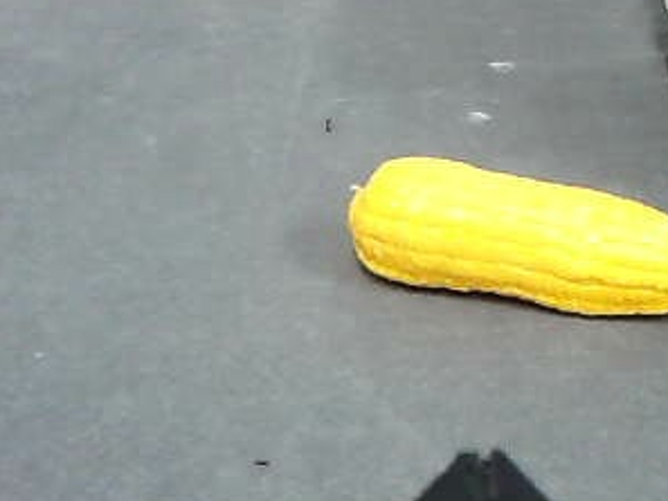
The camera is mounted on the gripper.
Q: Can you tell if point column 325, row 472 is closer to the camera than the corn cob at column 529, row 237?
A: yes
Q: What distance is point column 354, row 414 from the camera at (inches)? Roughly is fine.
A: 13 in
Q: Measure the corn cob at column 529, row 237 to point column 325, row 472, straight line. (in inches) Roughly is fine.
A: 4 in
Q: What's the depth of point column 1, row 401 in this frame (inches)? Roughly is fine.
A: 13 in
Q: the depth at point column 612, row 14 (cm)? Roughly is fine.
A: 64 cm
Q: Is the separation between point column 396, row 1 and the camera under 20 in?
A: no
